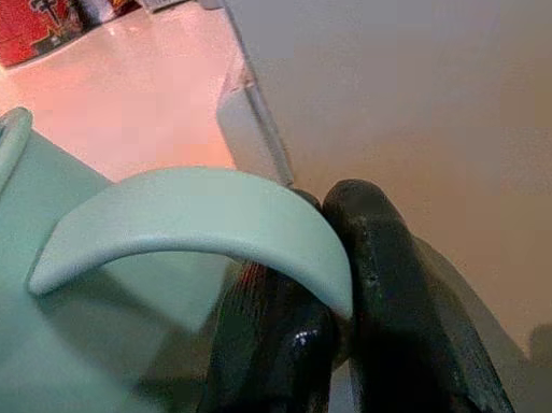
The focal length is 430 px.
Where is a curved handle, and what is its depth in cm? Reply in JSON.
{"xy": [230, 213], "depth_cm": 6.1}
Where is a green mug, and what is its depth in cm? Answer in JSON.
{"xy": [103, 355], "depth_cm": 7.3}
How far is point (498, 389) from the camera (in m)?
0.06
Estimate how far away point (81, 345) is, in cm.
7.0
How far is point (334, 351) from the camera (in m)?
0.06
